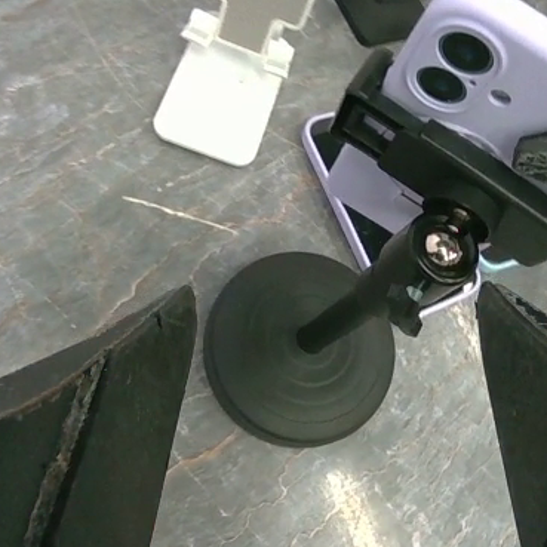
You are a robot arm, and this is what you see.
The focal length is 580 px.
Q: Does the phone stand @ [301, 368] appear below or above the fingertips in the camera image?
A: In the camera image, the phone stand @ [301, 368] is below the fingertips.
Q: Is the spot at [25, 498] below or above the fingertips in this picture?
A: In the picture, the spot at [25, 498] is below the fingertips.
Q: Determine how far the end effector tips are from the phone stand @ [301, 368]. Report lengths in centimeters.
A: 18.7 centimeters away.
